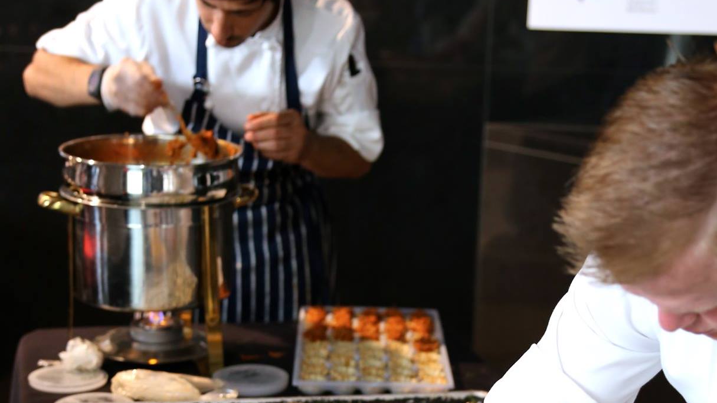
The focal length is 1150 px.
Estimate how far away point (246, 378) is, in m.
2.592
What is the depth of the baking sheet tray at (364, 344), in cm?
259.0
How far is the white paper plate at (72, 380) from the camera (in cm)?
257.8
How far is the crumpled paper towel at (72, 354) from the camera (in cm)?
260.9
